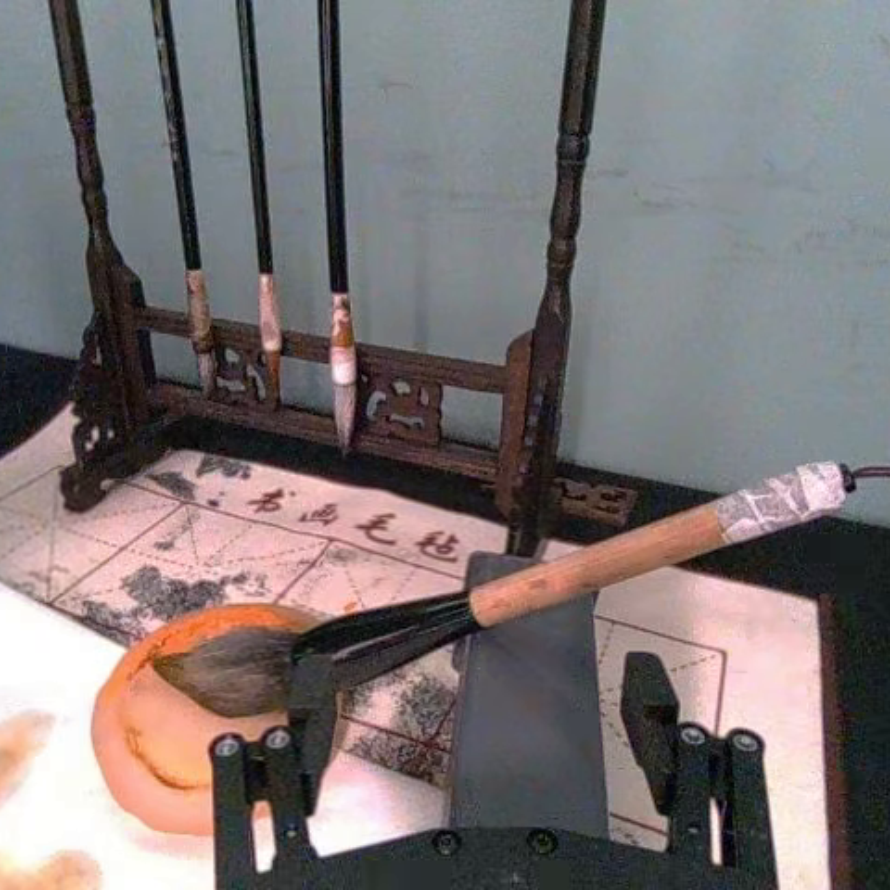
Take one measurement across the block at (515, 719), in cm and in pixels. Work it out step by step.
Actual span ≈ 4.4 cm
Endpoints: (454, 722), (599, 716)
Span in pixels = √((599 − 454)² + (722 − 716)²) = 145 px
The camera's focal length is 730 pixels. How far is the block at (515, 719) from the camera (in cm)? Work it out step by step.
Distance from the camera = focal length × actual span ÷ span in pixels = 730 × 4.4 ÷ 145 = 22.2 cm
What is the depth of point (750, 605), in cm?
35.0
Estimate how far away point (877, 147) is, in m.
0.34
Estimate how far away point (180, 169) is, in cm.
33.8
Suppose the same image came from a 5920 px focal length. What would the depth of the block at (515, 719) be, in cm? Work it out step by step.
Distance from the camera = focal length × actual span ÷ span in pixels = 5920 × 4.4 ÷ 145 = 179.6 cm
